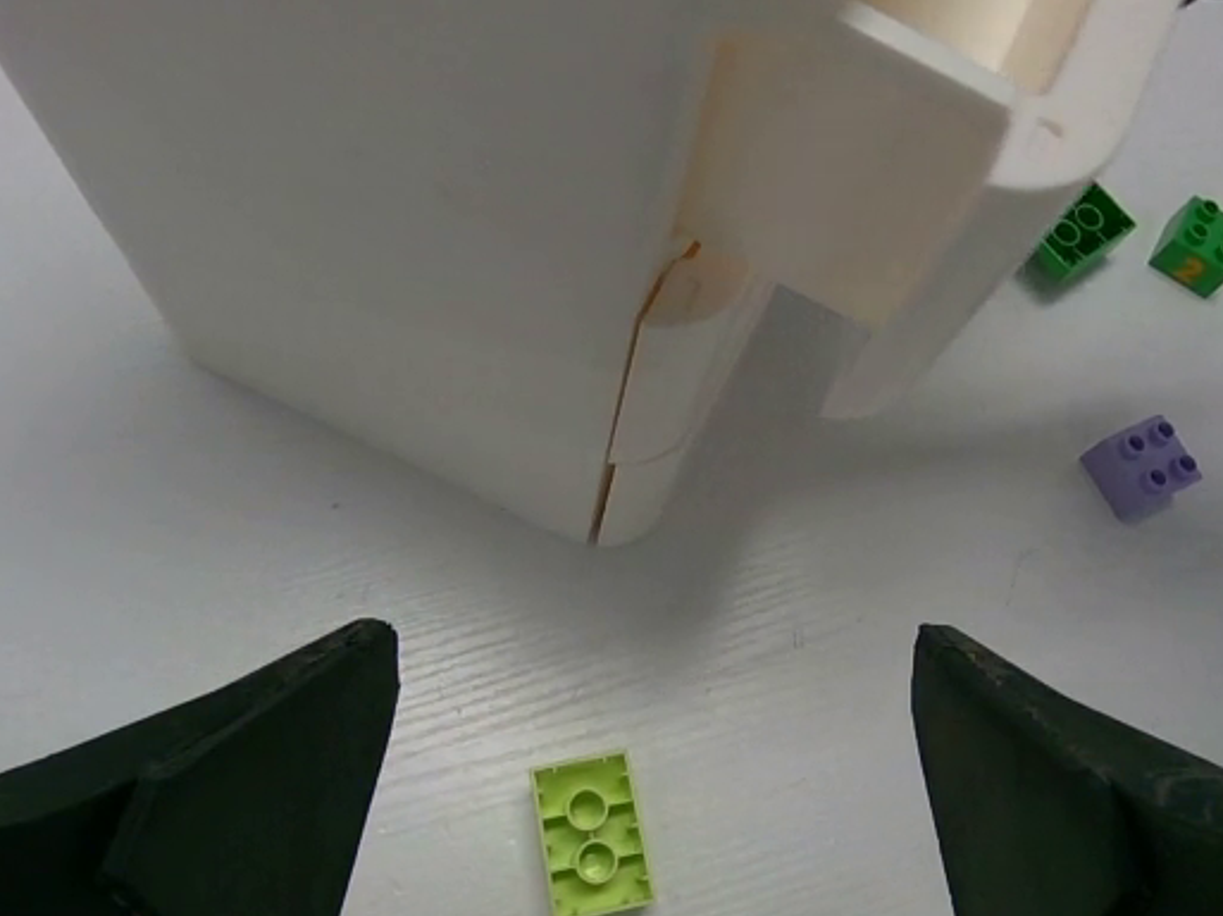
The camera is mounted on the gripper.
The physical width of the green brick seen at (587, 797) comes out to 31 millimetres.
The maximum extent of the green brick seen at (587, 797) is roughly 47 millimetres.
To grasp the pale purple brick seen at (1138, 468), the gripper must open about 36 millimetres.
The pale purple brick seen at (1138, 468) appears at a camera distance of 373 millimetres.
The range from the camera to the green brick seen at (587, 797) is 298 millimetres.
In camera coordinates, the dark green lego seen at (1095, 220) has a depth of 411 millimetres.
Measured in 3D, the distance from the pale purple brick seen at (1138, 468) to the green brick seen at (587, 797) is 251 millimetres.
